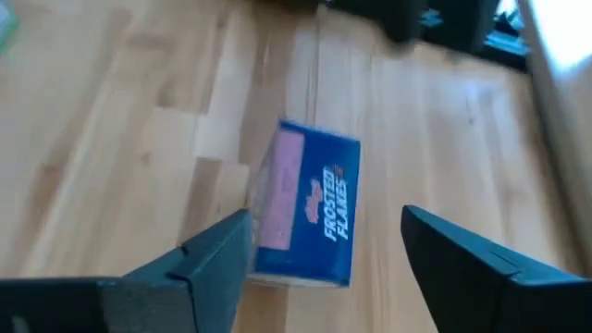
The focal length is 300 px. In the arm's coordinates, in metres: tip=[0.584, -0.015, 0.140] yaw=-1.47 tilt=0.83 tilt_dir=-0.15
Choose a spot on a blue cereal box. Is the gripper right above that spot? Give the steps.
Blue cereal box: at (305, 200)
Where the gripper would land: (312, 230)
Error right in the picture ≈ -0.004 m
Error up in the picture ≈ 0.013 m
Picture right, in the arm's axes = (cos(yaw), sin(yaw)) = (cos(-1.47), sin(-1.47)) = (0.101, -0.995)
Picture up, in the arm's axes = (-sin(yaw), cos(yaw)) = (0.995, 0.101)
Move = error right × picture right + error up × picture up = -0.004 × (0.101, -0.995) + 0.013 × (0.995, 0.101) = (0.013, 0.005) m
Target = tip + move = (0.584, -0.015) + (0.013, 0.005) = (0.597, -0.010) m
Distance to move = √(0.013² + 0.005²) = 0.014 m
Lined up (within 0.02 m)? 0.014 < 0.02, so yes
